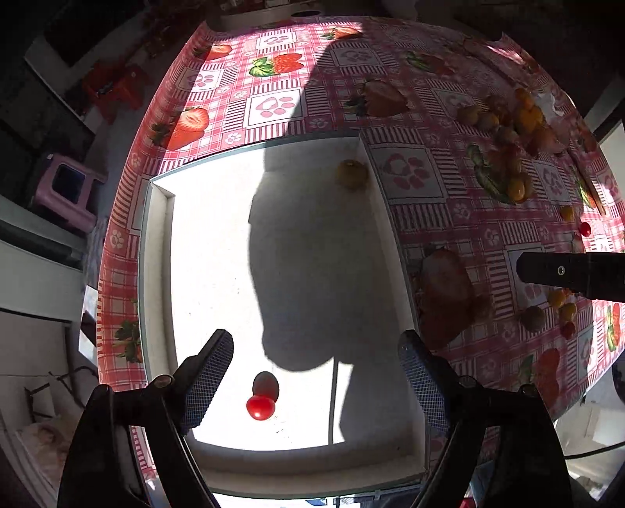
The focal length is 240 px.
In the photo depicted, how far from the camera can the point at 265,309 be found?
0.19 metres

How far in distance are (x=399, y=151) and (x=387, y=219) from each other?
0.10 m

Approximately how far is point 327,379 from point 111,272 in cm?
21.3

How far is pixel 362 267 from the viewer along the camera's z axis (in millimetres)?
190

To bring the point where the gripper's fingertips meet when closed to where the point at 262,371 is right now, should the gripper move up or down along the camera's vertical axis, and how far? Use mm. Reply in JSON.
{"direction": "down", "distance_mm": 48}

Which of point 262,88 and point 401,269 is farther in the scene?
point 262,88

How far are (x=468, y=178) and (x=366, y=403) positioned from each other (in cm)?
24.0

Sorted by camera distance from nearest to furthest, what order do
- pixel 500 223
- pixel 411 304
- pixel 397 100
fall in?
pixel 411 304 → pixel 500 223 → pixel 397 100

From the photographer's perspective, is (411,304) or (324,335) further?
(324,335)

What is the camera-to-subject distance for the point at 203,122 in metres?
0.25

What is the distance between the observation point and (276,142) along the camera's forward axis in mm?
191

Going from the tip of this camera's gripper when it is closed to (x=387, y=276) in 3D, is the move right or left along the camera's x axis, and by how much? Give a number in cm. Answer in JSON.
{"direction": "right", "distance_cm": 5.8}

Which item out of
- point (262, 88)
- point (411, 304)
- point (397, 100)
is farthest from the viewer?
point (262, 88)

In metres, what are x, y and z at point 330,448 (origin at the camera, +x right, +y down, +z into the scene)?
(0.013, 0.149, 0.156)

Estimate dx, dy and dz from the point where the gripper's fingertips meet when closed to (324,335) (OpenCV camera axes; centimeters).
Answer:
(0.8, 1.8, 4.9)

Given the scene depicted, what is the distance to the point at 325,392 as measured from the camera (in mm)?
169

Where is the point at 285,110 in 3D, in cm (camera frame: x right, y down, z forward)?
(-3.5, -18.6, 24.4)

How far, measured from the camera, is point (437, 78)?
0.25 metres

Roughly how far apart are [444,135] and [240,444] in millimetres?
380

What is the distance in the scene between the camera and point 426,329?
0.585ft

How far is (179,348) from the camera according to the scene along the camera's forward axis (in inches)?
7.15

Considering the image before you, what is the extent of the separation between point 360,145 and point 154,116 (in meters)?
0.26

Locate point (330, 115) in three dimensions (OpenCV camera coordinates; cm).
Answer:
(1.8, -17.2, 23.6)

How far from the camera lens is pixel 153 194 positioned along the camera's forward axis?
0.19m

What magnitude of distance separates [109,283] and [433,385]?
248 millimetres

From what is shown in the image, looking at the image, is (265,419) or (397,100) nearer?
(265,419)

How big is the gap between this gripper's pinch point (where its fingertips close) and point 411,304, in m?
0.07
